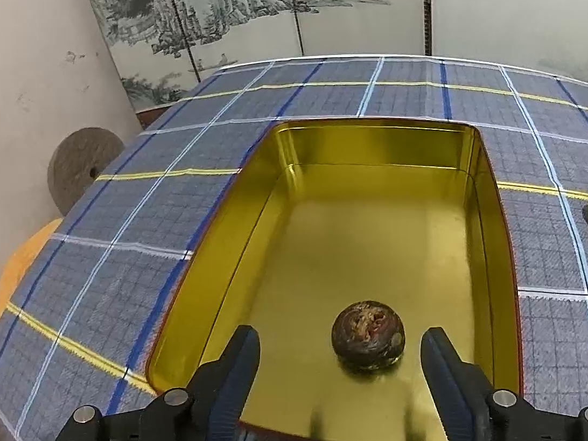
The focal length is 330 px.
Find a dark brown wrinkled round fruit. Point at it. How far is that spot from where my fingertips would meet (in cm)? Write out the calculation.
Where the fingertips would meet: at (336, 331), depth: about 13.1 cm
Dark brown wrinkled round fruit: at (368, 336), depth: about 16.3 cm
Ahead = object depth - fingertip depth = 16.3 - 13.1 = 3.2 cm
Right of the fingertips: about 1.6 cm
Down from the fingertips: about 1.2 cm
Total distance = sqrt(ahead^2 + right^2 + down^2) = sqrt(3.2^2 + 1.6^2 + 1.2^2) = 3.8 cm
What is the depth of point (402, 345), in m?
0.169
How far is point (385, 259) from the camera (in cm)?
22.5
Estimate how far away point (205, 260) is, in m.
0.193
